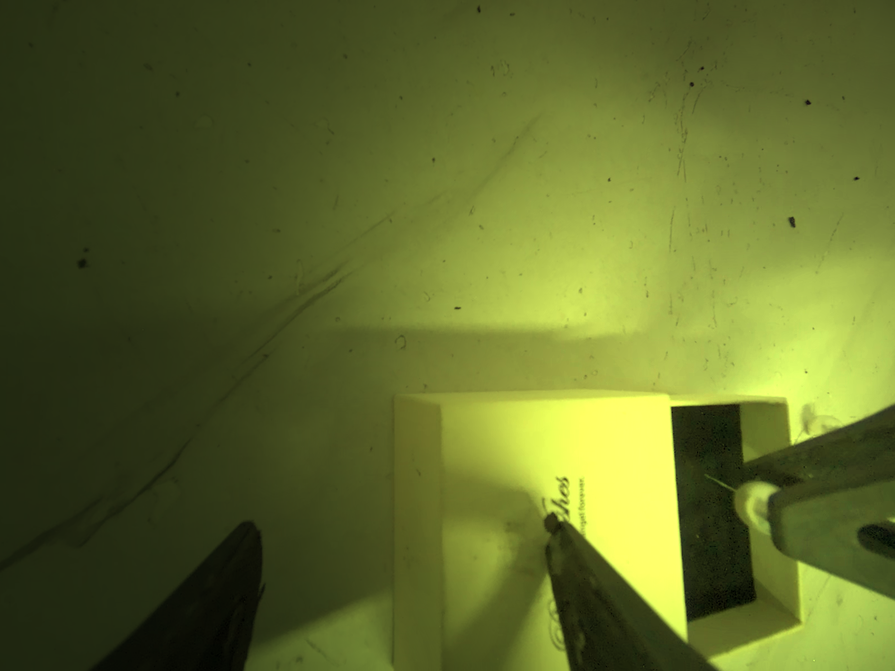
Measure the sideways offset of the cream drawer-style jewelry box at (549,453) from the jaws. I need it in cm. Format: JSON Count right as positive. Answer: {"right_cm": 3.7}
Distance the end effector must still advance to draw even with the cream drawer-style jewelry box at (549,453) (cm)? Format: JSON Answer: {"estimate_cm": 1.4}
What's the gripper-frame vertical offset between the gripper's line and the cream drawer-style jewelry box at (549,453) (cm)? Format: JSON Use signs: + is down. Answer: {"down_cm": -1.5}
